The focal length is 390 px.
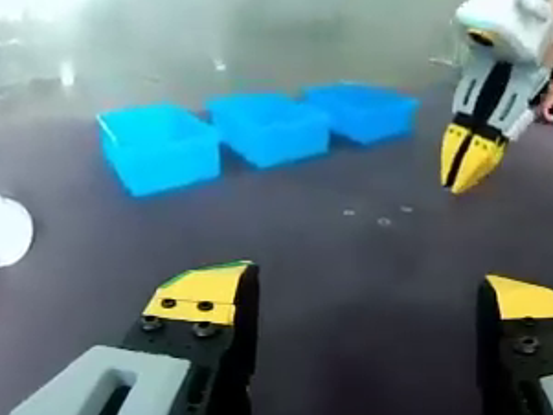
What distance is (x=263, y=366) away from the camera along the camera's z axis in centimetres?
21.8

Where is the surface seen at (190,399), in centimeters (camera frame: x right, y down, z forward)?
(-1.9, 3.9, 7.0)

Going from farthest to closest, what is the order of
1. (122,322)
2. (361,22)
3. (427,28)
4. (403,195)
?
(427,28) > (361,22) > (403,195) > (122,322)

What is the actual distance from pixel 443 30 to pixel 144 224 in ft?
3.390

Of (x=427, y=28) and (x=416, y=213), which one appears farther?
(x=427, y=28)

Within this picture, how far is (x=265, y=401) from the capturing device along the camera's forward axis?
196 mm

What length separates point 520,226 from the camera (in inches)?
12.81

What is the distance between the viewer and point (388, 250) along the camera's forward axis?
1.042 feet

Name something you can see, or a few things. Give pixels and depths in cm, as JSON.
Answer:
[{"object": "loose washers", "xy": [379, 221], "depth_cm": 36.1}, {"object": "blue bins", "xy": [158, 147], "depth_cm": 39.2}]

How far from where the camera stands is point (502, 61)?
28.5cm

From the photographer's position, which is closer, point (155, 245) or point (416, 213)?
point (155, 245)

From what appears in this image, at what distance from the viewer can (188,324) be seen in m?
0.091

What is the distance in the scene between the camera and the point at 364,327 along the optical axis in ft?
0.792

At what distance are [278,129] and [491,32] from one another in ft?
0.907

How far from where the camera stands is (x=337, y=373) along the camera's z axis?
21.0 centimetres

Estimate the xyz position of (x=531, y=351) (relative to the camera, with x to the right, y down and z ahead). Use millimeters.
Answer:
(51, 35, 68)

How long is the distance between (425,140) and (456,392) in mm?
451

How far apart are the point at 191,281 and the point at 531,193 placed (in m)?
0.418
